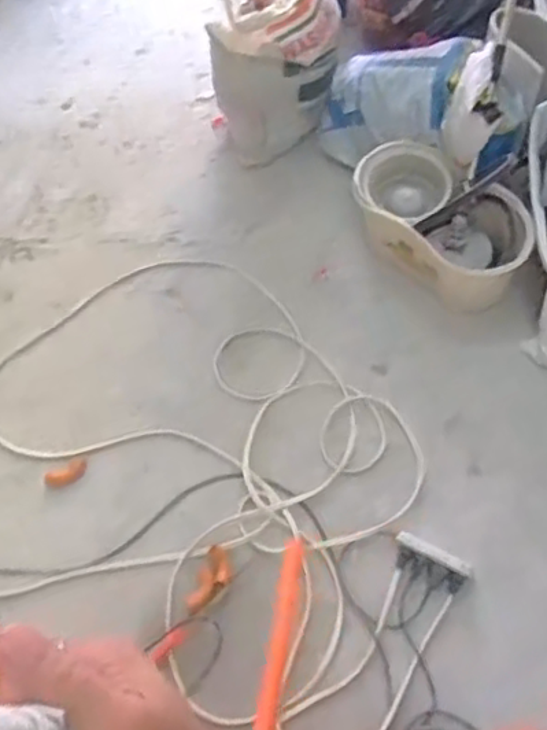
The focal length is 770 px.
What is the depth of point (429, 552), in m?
1.495
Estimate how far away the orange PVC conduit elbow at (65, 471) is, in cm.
163.0
